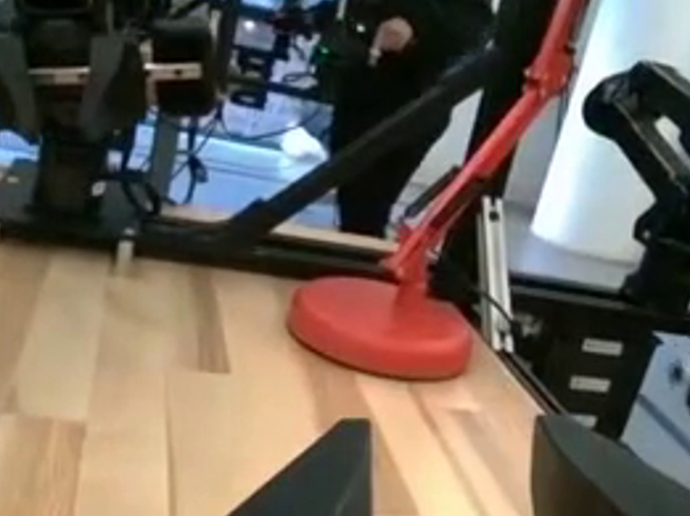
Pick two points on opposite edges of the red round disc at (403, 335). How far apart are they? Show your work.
Real size ≈ 14.0 cm
Edges: (295, 300), (468, 357)
Size in pixels = √((468 − 295)² + (357 − 300)²) = 182 px
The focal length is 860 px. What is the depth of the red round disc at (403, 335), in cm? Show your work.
Distance from the camera = focal length × real size ÷ size in pixels = 860 × 14.0 ÷ 182 = 66.2 cm
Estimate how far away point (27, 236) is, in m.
0.719
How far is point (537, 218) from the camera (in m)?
4.184
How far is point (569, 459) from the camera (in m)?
0.092
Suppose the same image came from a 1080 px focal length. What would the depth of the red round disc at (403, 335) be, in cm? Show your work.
Distance from the camera = focal length × real size ÷ size in pixels = 1080 × 14.0 ÷ 182 = 83.1 cm
